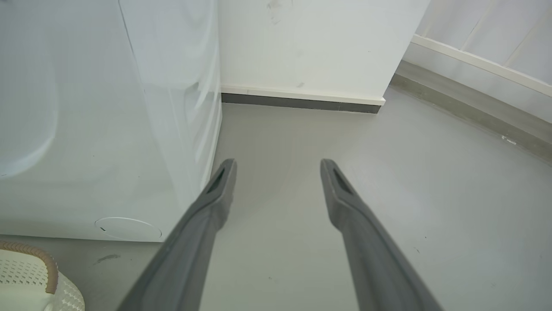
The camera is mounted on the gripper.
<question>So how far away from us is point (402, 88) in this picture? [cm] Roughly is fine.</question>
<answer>That's 121 centimetres.</answer>
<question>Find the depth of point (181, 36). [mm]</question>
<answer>305 millimetres or so.</answer>
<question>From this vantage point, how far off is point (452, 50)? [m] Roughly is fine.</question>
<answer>1.15 metres, roughly.</answer>
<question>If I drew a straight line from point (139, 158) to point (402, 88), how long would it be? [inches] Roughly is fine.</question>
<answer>Roughly 53 inches.</answer>
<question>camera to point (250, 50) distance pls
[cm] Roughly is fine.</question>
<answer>Somewhere near 76 centimetres.</answer>
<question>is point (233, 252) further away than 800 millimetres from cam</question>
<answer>No.</answer>
